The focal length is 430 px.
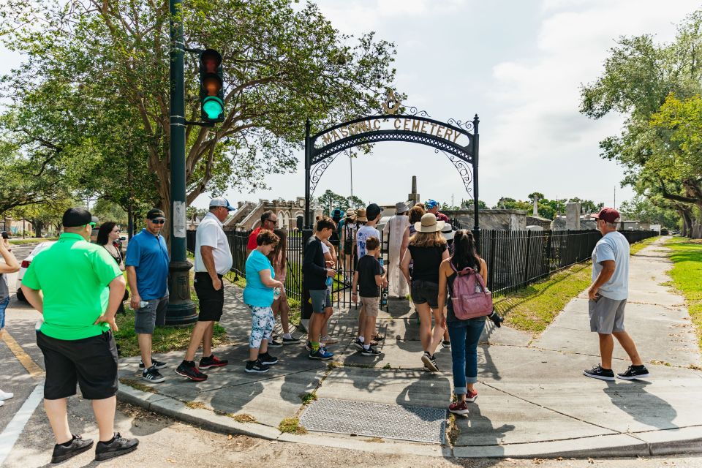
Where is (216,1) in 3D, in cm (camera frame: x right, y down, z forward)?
(-285, -492, 902)

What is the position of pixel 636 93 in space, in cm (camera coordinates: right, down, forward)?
(1952, -957, 2920)

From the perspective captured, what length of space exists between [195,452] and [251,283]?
1976 mm

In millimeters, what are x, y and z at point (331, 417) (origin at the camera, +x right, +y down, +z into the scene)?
(-180, 1705, 3961)

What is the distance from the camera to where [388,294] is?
332 inches

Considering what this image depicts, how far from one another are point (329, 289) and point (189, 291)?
2730mm

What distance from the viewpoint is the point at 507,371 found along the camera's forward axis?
16.9ft

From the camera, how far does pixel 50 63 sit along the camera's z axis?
29.9 feet

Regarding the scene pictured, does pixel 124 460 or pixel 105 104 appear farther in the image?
pixel 105 104

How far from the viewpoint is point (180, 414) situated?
3.98m

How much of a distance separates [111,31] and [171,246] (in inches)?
220

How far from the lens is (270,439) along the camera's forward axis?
11.9 feet

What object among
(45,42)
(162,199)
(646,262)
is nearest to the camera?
(45,42)

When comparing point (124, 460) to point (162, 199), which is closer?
point (124, 460)

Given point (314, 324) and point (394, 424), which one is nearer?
point (394, 424)

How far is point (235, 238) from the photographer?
14312 mm

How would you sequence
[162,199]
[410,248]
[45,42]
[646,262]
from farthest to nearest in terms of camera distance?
[646,262] → [162,199] → [45,42] → [410,248]

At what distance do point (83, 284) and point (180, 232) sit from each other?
149 inches

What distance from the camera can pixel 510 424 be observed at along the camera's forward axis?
381 cm

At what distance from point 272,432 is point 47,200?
38.7 metres

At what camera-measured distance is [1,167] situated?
30.4 metres

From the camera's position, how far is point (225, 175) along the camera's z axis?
16953 mm

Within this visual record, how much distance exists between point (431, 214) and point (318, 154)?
2.84 m
